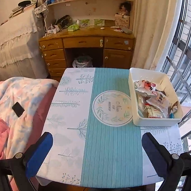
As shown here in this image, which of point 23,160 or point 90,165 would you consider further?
point 90,165

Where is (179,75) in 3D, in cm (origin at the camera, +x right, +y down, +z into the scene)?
(61.4, -15.8, 59.2)

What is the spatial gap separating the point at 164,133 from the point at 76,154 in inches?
15.63

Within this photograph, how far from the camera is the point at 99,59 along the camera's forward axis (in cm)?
168.2

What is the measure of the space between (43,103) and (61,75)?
3.133 ft

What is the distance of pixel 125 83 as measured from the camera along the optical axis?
606mm

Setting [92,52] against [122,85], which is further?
[92,52]

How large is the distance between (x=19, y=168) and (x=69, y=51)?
152.6 centimetres

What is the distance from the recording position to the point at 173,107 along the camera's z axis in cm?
40.8

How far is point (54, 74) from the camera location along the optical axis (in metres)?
1.567

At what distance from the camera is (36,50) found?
124.6 cm

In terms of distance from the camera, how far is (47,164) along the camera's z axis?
0.322 metres

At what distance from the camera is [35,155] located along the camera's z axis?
0.231 feet

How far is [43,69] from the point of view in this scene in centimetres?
149.3

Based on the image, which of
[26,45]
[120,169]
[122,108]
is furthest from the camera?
[26,45]

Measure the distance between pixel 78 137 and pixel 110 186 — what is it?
0.772 feet

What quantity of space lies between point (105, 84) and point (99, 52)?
1.168 meters

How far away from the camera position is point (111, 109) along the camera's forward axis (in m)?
0.491

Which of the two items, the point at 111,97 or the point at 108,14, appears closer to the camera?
the point at 111,97

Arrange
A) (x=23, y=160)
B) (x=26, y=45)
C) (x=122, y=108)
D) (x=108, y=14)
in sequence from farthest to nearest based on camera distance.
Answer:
(x=108, y=14)
(x=26, y=45)
(x=122, y=108)
(x=23, y=160)

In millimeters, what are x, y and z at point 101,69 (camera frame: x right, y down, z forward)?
(41, -169, 692)

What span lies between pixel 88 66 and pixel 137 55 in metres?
0.801

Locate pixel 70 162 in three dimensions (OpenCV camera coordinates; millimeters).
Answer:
(-93, 248, 338)
